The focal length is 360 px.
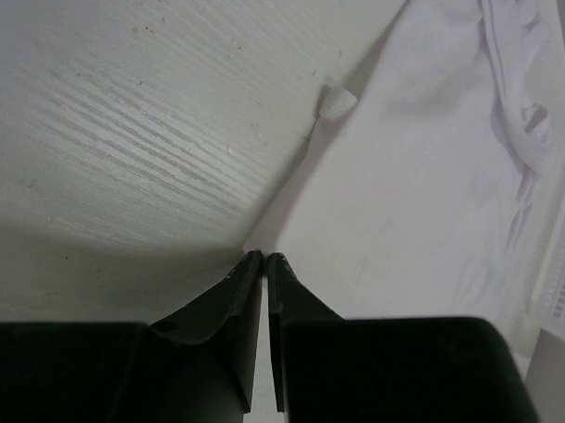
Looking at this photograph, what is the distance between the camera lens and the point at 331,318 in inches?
3.15

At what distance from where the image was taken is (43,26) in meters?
0.093

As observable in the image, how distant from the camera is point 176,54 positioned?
0.118 metres

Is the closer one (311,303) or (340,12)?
(311,303)

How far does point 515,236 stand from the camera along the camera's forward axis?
0.420 m

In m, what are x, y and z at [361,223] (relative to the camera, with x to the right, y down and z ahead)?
(0.045, 0.007, 0.207)

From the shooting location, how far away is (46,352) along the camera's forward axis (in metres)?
0.031

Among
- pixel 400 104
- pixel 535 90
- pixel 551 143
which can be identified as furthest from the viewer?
pixel 551 143

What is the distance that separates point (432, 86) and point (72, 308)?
22.9cm

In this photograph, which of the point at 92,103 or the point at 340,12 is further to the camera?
the point at 340,12

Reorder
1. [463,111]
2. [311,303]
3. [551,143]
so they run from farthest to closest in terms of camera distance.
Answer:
[551,143], [463,111], [311,303]

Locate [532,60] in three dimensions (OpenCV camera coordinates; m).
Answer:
(0.232, -0.140, 0.339)

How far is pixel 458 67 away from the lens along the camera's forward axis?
0.819ft

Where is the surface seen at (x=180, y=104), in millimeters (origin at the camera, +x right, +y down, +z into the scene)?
(-34, -36, 122)

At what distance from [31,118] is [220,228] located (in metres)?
0.071

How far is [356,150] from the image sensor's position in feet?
0.621

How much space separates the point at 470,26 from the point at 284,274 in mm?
236

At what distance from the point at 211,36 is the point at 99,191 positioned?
0.213 ft

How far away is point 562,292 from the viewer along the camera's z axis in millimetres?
511

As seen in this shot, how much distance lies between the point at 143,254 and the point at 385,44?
15.9 centimetres

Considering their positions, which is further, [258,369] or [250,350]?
[258,369]

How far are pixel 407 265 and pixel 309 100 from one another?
15.0 centimetres

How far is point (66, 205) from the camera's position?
0.340 feet
